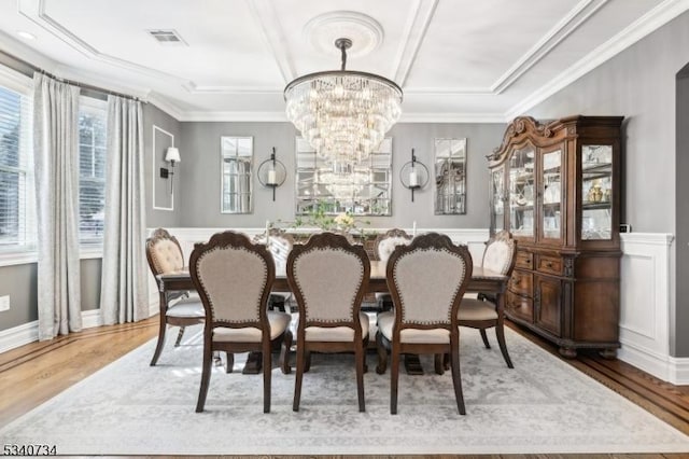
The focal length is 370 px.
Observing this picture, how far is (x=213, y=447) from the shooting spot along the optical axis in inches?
69.2

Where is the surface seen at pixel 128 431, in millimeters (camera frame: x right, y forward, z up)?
(-1116, 1888, -1043)

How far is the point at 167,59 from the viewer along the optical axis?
3539mm

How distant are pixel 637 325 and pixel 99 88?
5.51 meters

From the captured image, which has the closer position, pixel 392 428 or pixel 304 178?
pixel 392 428

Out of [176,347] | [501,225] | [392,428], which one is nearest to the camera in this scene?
[392,428]

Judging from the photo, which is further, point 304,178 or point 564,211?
point 304,178

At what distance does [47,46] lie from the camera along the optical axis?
3.18 m

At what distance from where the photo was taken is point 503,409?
6.92ft

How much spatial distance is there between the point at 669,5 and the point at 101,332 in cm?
545

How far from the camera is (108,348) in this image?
3.17 m

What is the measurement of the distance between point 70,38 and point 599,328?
16.4ft

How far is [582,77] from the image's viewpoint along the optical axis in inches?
140

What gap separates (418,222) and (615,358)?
2.73 metres

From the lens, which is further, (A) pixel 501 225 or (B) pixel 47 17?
(A) pixel 501 225

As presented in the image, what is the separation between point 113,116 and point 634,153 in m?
4.97

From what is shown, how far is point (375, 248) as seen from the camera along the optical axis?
396 centimetres

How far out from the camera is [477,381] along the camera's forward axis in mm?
2494

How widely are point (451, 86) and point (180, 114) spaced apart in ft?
11.9

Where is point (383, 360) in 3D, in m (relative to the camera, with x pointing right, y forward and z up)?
(0.28, 2.61, -0.94)

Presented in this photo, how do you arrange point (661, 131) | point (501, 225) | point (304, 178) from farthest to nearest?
point (304, 178) > point (501, 225) > point (661, 131)

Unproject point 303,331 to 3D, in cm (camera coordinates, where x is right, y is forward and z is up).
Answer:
(-24, 210, -59)

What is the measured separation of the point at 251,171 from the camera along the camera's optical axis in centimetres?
519
